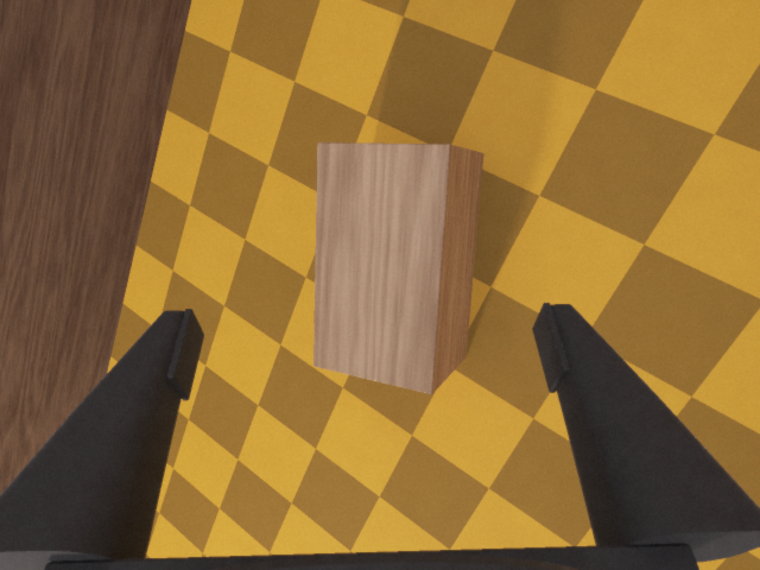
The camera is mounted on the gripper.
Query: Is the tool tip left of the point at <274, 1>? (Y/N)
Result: N
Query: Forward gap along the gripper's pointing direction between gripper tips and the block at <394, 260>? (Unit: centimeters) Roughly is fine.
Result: 5 centimeters
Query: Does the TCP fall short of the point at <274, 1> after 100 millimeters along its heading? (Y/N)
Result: Y
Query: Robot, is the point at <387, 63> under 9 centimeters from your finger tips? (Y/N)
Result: N
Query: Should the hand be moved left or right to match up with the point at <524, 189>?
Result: Right
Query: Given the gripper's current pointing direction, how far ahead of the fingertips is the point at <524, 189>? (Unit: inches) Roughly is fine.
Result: 3 inches
